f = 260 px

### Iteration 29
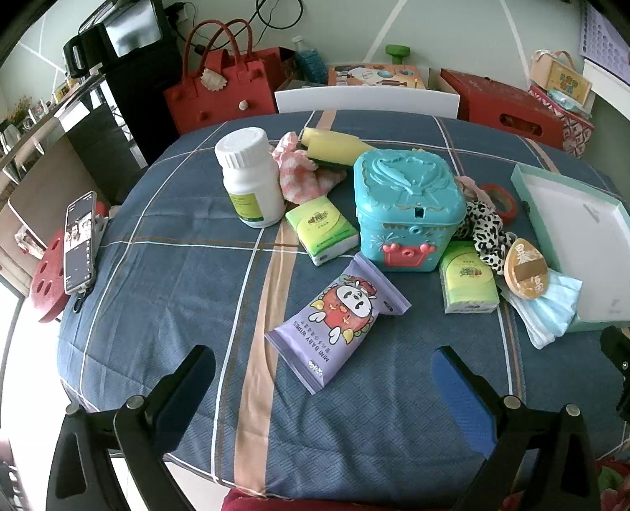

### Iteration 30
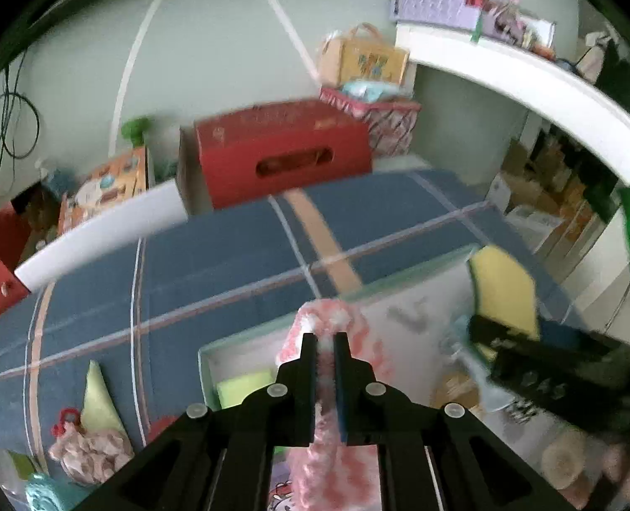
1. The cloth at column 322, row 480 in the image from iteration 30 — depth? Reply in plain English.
The distance from the camera to the cloth at column 322, row 480 in the image from iteration 30 comes out to 3.3 inches.
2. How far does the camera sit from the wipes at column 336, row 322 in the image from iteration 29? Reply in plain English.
The wipes at column 336, row 322 in the image from iteration 29 sits 7.1 inches from the camera.
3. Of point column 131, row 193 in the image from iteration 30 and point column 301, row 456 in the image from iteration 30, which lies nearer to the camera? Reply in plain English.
Between point column 131, row 193 in the image from iteration 30 and point column 301, row 456 in the image from iteration 30, the one that comes first in depth is point column 301, row 456 in the image from iteration 30.
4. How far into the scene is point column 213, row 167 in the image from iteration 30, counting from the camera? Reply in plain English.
Along the camera's viewing axis, point column 213, row 167 in the image from iteration 30 is 15.3 inches out.
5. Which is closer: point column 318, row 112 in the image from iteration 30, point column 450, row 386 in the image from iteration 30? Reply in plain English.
Measured from the camera, the closer of point column 318, row 112 in the image from iteration 30 and point column 450, row 386 in the image from iteration 30 is point column 450, row 386 in the image from iteration 30.
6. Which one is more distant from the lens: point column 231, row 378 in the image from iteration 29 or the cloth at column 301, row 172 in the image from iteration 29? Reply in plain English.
Of point column 231, row 378 in the image from iteration 29 and the cloth at column 301, row 172 in the image from iteration 29, the one farther from the camera is the cloth at column 301, row 172 in the image from iteration 29.
